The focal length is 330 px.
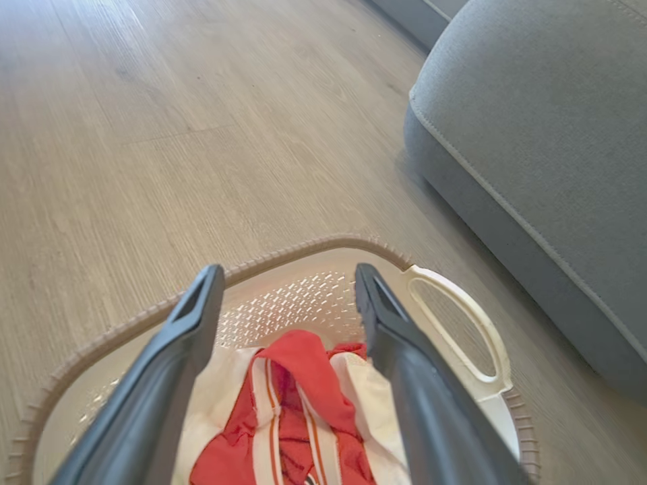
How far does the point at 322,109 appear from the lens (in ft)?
2.13

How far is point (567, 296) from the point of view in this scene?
0.43 meters

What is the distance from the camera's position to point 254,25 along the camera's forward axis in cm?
74.1

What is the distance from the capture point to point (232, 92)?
0.59 m

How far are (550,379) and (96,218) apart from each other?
643 millimetres

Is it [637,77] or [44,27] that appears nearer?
[637,77]

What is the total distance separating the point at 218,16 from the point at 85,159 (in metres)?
0.51

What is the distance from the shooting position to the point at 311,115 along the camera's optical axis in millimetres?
624

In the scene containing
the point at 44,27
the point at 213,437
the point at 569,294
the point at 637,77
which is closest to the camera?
the point at 213,437

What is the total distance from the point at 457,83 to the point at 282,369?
0.41m

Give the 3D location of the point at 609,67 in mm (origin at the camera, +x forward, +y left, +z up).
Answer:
(329, -282, 173)

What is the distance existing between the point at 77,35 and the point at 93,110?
0.21 meters

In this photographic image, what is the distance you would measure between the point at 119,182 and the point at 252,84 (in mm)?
331

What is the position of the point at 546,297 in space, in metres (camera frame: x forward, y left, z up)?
(0.463, -0.298, -0.074)

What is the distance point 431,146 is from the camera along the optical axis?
1.626 feet

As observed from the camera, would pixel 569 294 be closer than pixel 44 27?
Yes

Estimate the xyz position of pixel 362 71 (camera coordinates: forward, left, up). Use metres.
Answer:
(0.786, -0.093, 0.409)

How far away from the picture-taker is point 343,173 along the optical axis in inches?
22.36

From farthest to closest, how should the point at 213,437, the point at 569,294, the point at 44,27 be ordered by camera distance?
the point at 44,27 > the point at 569,294 > the point at 213,437

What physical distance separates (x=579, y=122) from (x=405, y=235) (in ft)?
0.84

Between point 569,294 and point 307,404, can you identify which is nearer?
point 307,404

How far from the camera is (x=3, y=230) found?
33.6 centimetres

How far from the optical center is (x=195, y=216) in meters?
0.43
